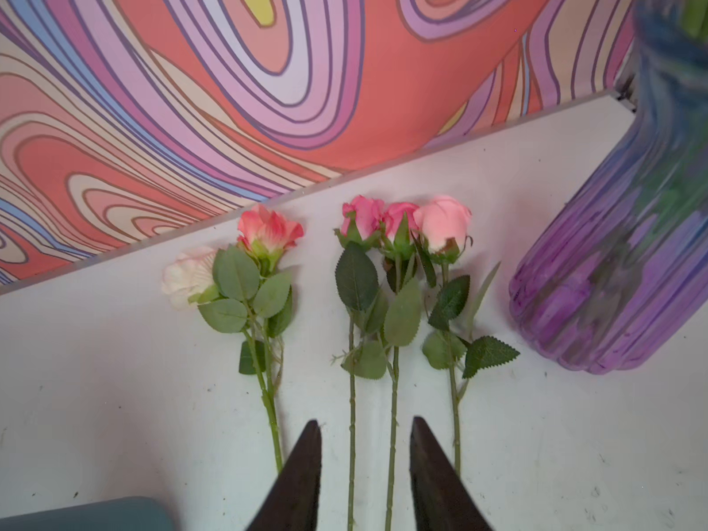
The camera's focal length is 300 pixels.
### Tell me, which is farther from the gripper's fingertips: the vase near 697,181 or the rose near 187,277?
The rose

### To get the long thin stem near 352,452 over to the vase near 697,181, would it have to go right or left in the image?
Right

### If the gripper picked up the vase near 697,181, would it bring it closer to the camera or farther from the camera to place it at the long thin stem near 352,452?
Farther

